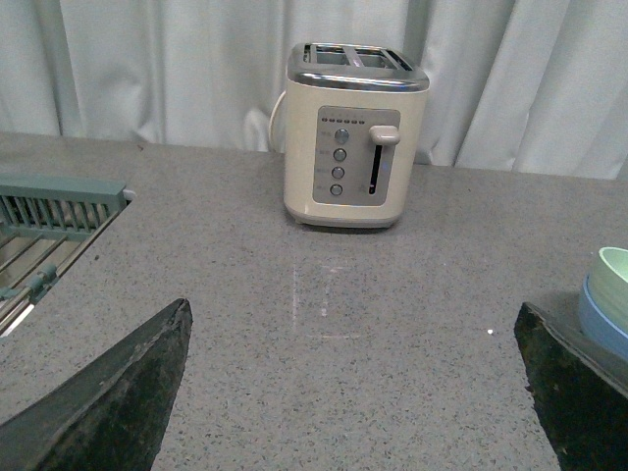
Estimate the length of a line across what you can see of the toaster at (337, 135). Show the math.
Physical size ~ 14.4 cm
Opposite edges: (285, 132), (417, 140)
Apparent size = sqrt((417 - 285)**2 + (140 - 132)**2) = 132 px
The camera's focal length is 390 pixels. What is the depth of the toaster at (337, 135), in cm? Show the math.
Depth = focal length * physical size / apparent size = 390 * 14.4 / 132 = 42.5 cm
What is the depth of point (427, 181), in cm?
64.9
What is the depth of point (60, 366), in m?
0.306
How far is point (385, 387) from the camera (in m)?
0.305
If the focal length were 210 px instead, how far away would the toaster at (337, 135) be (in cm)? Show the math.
Depth = focal length * physical size / apparent size = 210 * 14.4 / 132 = 22.9 cm
